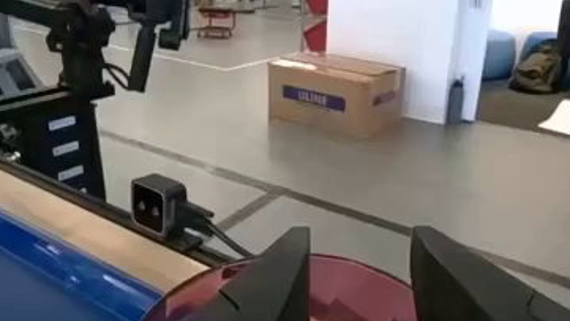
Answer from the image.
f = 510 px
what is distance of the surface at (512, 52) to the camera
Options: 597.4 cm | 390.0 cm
390.0 cm
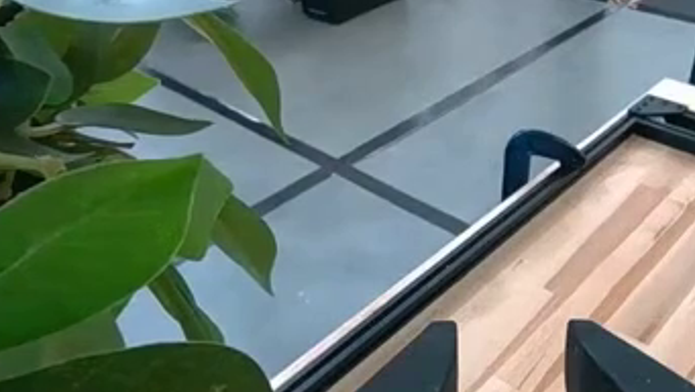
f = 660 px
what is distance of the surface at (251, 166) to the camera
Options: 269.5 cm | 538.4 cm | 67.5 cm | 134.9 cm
269.5 cm
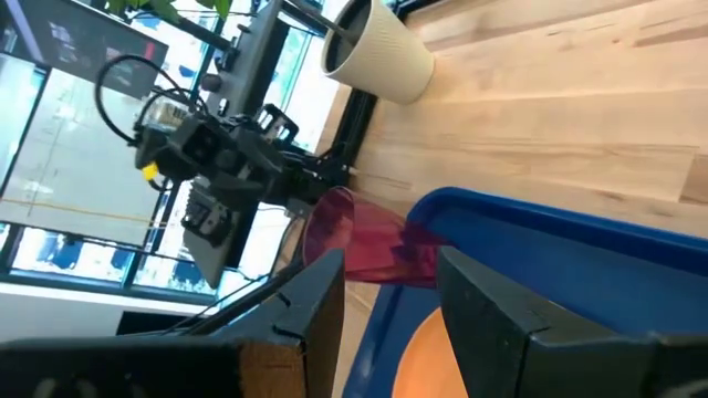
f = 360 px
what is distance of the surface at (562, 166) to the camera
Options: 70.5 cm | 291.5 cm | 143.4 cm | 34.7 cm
34.7 cm
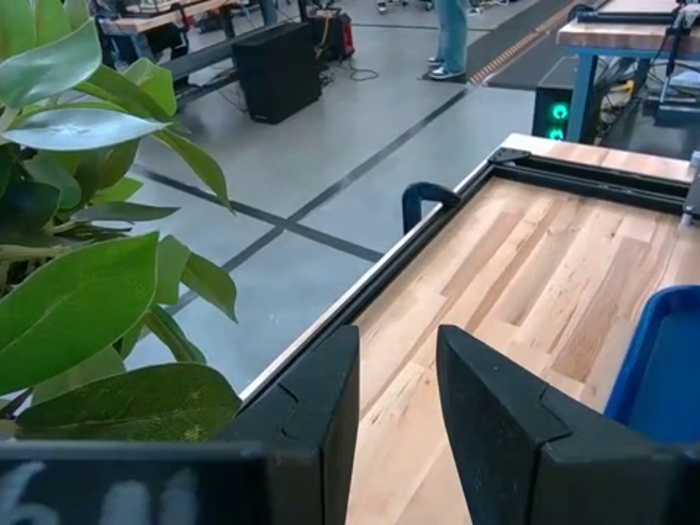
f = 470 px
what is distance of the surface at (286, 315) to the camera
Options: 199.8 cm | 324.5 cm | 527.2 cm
199.8 cm
